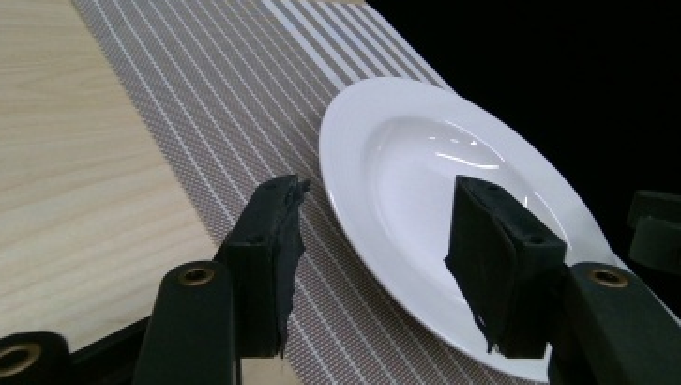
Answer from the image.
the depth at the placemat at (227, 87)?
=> It's roughly 10.6 in from the lens.
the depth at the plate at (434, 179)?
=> It's roughly 11.5 in from the lens.
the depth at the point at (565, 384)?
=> It's roughly 2.7 in from the lens.
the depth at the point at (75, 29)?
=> It's roughly 9.5 in from the lens.
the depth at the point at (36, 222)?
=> It's roughly 6.6 in from the lens.
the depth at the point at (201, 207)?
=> It's roughly 8.0 in from the lens.
